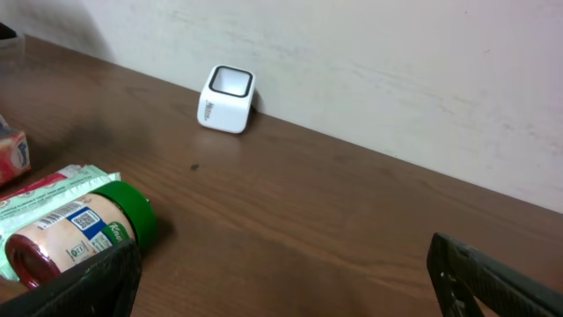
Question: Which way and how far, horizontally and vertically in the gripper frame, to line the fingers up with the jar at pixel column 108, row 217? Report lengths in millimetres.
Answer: left 133 mm and down 63 mm

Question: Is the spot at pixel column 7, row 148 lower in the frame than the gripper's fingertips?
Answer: no

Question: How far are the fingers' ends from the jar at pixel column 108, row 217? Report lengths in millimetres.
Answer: 183 mm

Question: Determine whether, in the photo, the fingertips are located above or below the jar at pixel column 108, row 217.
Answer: below

